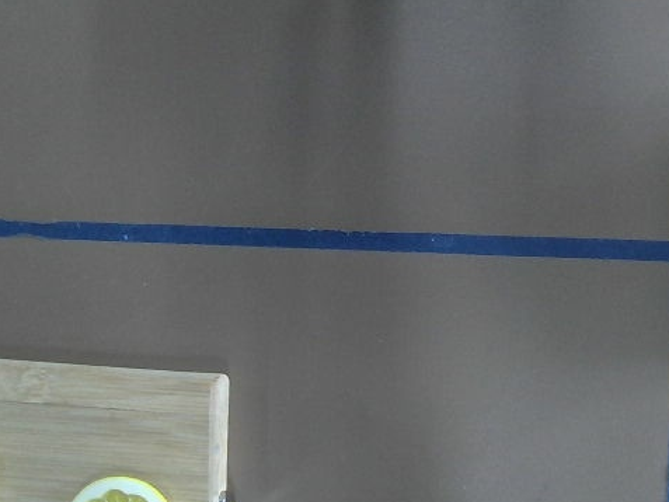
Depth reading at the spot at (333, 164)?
13.1 inches
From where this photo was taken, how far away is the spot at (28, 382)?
13.6 inches
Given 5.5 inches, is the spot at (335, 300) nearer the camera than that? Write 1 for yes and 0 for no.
0
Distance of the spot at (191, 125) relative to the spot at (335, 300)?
4.6 inches
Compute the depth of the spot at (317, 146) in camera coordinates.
13.1 inches
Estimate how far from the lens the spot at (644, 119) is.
12.0 inches
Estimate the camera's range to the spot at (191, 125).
13.6 inches
